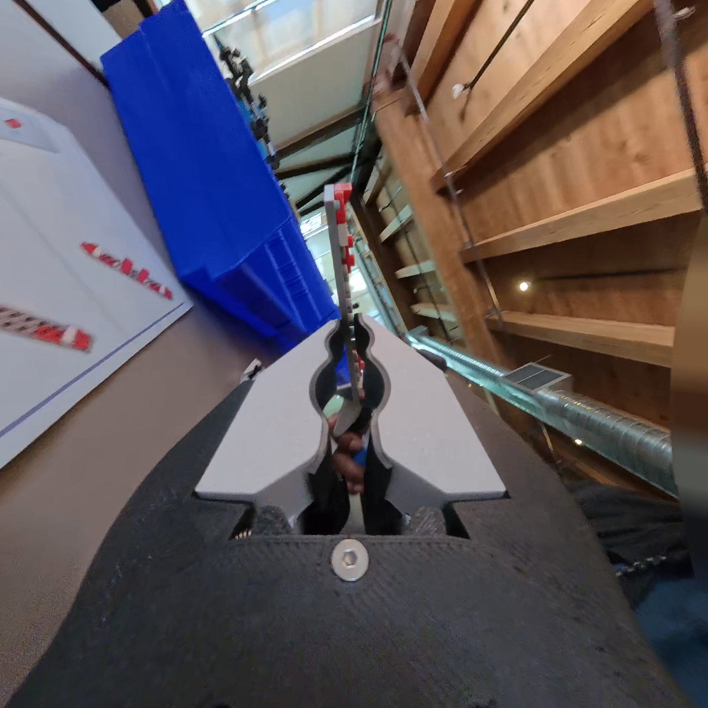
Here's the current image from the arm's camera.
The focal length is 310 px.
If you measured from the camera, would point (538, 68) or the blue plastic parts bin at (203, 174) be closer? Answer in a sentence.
Weighing point (538, 68) against the blue plastic parts bin at (203, 174) for camera distance, the nearer is the blue plastic parts bin at (203, 174).

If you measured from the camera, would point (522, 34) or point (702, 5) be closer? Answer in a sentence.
Weighing point (522, 34) against point (702, 5) for camera distance, the nearer is point (702, 5).

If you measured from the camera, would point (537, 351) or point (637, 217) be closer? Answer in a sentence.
Weighing point (537, 351) against point (637, 217) for camera distance, the nearer is point (637, 217).

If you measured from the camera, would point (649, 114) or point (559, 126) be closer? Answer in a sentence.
Weighing point (649, 114) against point (559, 126) for camera distance, the nearer is point (649, 114).

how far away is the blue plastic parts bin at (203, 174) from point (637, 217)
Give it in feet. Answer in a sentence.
Point (637, 217) and the blue plastic parts bin at (203, 174) are 10.2 feet apart.

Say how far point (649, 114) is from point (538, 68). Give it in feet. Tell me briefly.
The distance of point (649, 114) from point (538, 68) is about 2.9 feet.

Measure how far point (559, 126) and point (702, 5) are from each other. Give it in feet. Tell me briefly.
Point (559, 126) and point (702, 5) are 3.7 feet apart.

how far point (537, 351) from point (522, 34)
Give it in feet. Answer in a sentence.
Taking depth into account, point (537, 351) and point (522, 34) are 11.9 feet apart.

